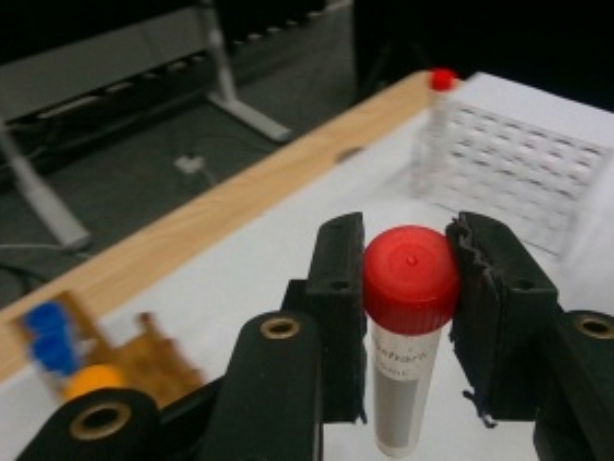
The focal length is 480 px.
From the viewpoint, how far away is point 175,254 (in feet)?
1.565

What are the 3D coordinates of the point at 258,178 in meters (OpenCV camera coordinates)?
(-0.053, -0.060, 0.557)

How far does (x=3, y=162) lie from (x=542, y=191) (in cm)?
192.1

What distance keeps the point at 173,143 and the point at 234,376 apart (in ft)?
6.025

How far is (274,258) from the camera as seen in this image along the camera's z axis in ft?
1.409

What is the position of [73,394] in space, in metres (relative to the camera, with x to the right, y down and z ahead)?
(-0.095, 0.067, 0.205)

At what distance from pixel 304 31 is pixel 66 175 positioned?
4.652 feet

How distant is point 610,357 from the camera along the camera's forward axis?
59mm

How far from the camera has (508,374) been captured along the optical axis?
0.242ft

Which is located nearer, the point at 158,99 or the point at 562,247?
the point at 562,247

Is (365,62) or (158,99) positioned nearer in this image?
(365,62)

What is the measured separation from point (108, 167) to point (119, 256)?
1373 millimetres

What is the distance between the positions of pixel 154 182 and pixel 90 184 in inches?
8.43

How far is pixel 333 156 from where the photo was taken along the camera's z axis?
1.878 feet

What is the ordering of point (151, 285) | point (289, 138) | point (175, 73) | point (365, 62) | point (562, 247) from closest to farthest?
point (562, 247)
point (151, 285)
point (365, 62)
point (289, 138)
point (175, 73)

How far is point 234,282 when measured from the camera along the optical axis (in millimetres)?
413

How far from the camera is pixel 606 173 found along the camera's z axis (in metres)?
0.462

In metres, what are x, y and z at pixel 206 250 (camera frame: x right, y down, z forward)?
(-0.096, 0.019, 0.477)

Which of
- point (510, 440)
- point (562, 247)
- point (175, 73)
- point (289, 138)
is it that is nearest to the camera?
point (510, 440)

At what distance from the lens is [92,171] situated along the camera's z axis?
1.728 m

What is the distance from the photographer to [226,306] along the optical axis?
0.395m

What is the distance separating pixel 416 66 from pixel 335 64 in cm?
63.3

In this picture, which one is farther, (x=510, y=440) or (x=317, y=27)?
(x=317, y=27)
